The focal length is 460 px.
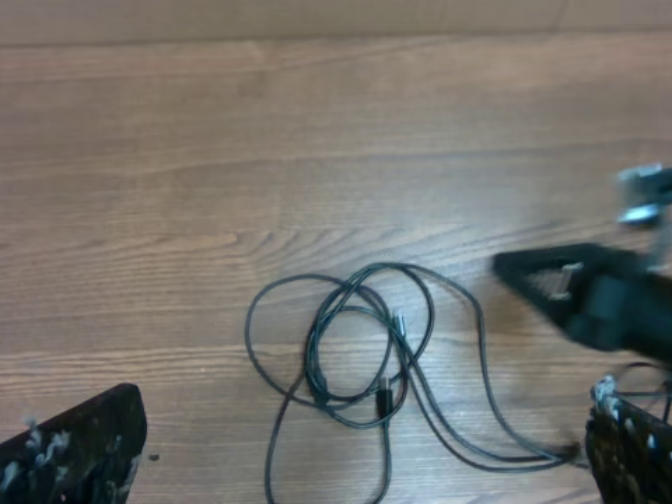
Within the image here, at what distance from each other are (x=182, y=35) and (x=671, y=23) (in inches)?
24.63

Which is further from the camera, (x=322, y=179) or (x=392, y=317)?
(x=322, y=179)

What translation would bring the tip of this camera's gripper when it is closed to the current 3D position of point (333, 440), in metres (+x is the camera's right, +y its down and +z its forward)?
(-0.008, 0.159, 0.372)

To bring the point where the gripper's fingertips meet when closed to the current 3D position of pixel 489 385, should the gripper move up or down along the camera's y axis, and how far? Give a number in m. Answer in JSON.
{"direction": "down", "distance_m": 0.108}

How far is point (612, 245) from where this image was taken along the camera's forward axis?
1.628 feet

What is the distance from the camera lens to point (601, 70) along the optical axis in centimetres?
54.9

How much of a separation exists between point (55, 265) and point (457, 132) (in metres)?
0.485

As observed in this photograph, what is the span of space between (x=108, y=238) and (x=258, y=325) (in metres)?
0.199

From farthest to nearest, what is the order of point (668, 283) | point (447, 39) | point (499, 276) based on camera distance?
point (447, 39), point (499, 276), point (668, 283)

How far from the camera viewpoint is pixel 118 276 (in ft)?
1.709

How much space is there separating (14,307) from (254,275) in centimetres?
26.1

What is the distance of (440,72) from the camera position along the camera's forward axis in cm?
56.0

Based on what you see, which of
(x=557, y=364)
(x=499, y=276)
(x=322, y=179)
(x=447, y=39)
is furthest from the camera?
(x=447, y=39)

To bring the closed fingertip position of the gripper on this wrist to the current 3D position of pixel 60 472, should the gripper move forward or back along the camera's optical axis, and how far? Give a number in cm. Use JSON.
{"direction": "back", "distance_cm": 2.2}

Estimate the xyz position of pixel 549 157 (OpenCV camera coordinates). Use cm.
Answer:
(25.6, -11.4, 52.5)

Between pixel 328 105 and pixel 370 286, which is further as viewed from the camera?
pixel 328 105

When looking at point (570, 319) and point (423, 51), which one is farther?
point (423, 51)

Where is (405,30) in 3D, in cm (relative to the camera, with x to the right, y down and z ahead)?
(8.9, -28.1, 56.9)

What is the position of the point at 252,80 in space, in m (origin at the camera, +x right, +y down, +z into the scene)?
(-0.101, -0.212, 0.570)

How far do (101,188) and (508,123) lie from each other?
48.9 cm

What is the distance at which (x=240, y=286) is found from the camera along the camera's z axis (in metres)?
0.510

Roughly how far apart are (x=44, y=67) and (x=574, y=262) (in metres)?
0.644

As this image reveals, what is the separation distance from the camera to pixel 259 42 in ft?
1.912

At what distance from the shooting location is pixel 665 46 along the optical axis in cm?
55.2

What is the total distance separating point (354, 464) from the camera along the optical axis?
1.509ft

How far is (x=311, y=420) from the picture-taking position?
0.472m

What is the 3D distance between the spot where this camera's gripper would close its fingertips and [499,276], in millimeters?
286
